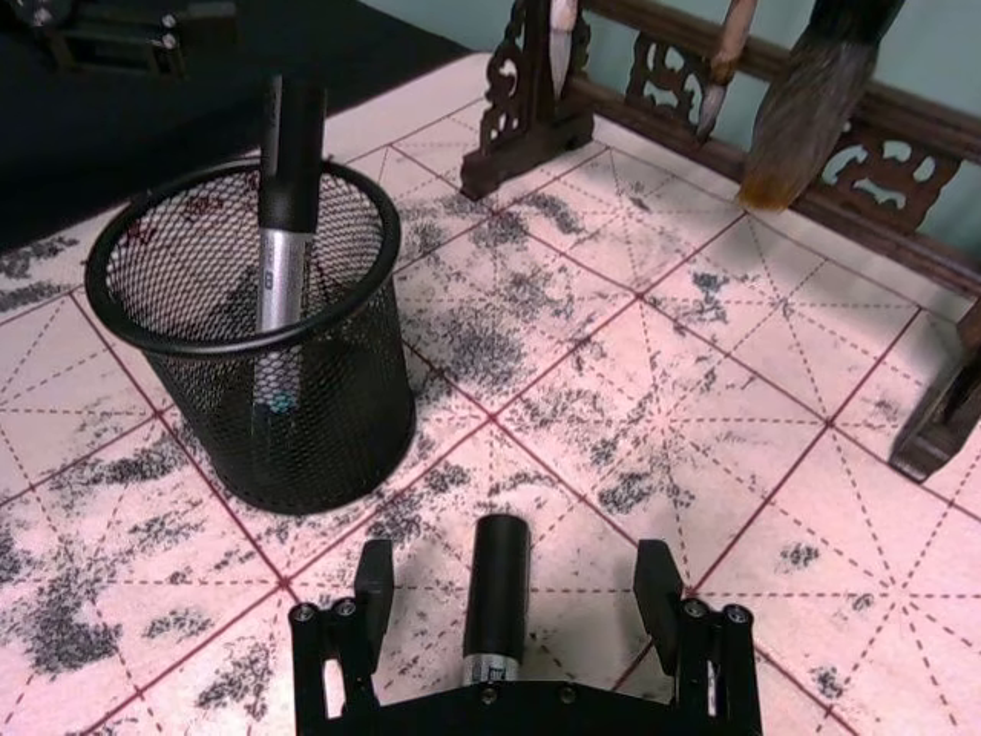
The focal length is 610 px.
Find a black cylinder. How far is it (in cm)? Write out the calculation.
Pixel: (501, 545)
Opposite edges: (492, 654), (507, 515)
Span in pixels = √((507 - 492)² + (654 - 515)²) = 140 px
Real span ≈ 4.4 cm
Depth = focal length × real span / span in pixels = 610 × 4.4 / 140 = 19.2 cm
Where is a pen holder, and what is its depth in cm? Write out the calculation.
Pixel: (172, 272)
Opposite edges: (234, 163), (263, 508)
Span in pixels = √((263 - 234)² + (508 - 163)²) = 346 px
Real span ≈ 12.1 cm
Depth = focal length × real span / span in pixels = 610 × 12.1 / 346 = 21.3 cm
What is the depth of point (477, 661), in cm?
17.7
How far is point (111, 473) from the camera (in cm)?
23.2
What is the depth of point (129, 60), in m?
0.24
